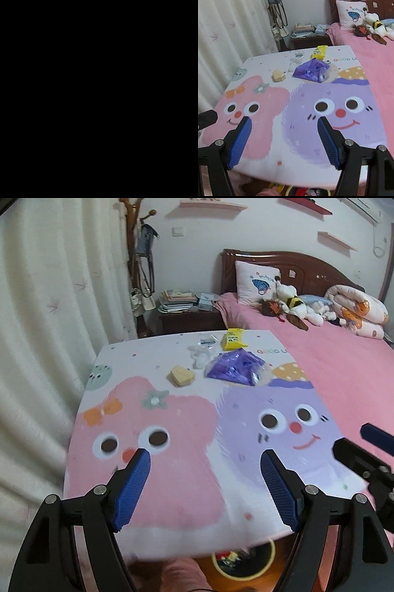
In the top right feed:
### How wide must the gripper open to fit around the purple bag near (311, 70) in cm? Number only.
13.1

